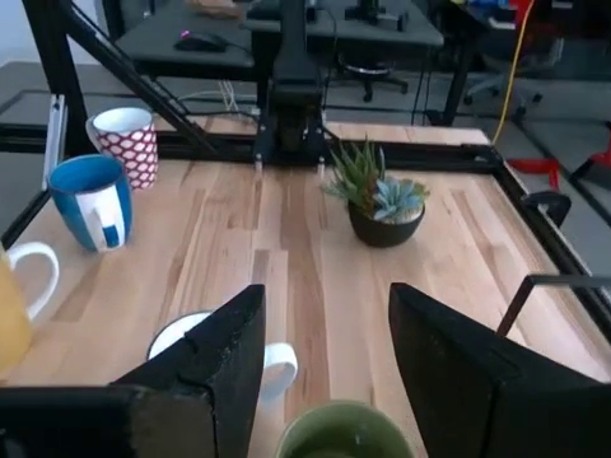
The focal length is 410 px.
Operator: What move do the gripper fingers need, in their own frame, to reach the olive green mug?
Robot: right: 3.0 centimetres, then down: 19.8 centimetres, then forward: 14.5 centimetres
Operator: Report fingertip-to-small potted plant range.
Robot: 41.0 centimetres
